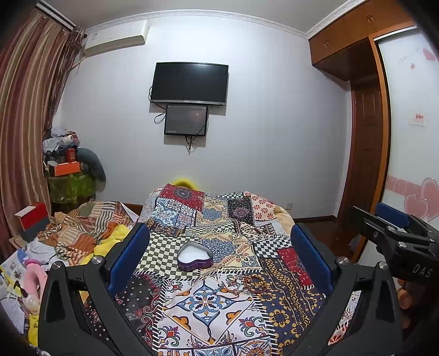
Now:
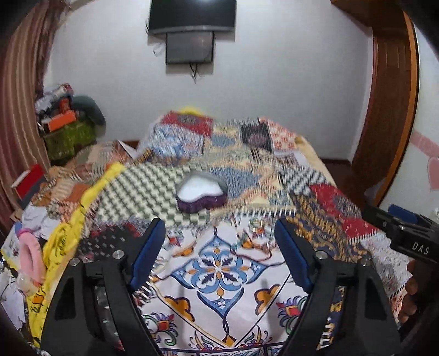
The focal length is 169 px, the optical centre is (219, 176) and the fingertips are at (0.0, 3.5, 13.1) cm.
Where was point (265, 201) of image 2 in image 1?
[239, 264]
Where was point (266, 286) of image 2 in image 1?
[233, 311]
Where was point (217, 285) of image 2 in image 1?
[204, 309]
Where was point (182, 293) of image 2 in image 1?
[183, 314]
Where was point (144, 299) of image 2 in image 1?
[157, 319]
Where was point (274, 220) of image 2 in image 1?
[244, 276]
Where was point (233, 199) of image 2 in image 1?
[216, 263]
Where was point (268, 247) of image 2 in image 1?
[237, 292]
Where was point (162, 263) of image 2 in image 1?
[169, 300]
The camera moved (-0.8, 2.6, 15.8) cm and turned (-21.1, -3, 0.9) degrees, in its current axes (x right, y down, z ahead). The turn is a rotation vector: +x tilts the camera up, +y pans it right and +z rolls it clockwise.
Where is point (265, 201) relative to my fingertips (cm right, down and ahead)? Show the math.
Match in image 1: (239, 264)
Lens distortion: large, but it has little effect on this depth
Corrected for the turn = (239, 264) rotated by (21.1, 3, -0.9) degrees = (246, 195)
Shift in x = 246 - 265 = -19 px
Pixels from centre = 246 - 219 = 27 px
Depth = (focal length × move right - pixels from centre × move ahead) / shift = (169 × (-0.8) - 27 × 15.8) / (-19) = (-135.2 - 426.6) / (-19) = -561.8 / (-19) = 29.6 cm
Right of the camera ≈ 8.3 cm
Down from the camera ≈ 4.6 cm
From the fingertips = (right, down, depth) - fingertips = (8.3, 4.6, 29.6) - (0.0, 3.5, 13.1) = (8.3, 1.1, 16.5) cm
Would closing now pinch that exact spot? no
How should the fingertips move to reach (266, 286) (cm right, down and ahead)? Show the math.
Match in image 1: (233, 311)
Lens distortion: too large to triangulate
Depth by eye ≈ 15.1 cm
Right of the camera ≈ 5.0 cm
Down from the camera ≈ 12.1 cm
From the fingertips = (right, down, depth) - fingertips = (5.0, 12.1, 15.1) - (0.0, 3.5, 13.1) = (5.0, 8.6, 2.0) cm
Would closing now pinch that exact spot? no
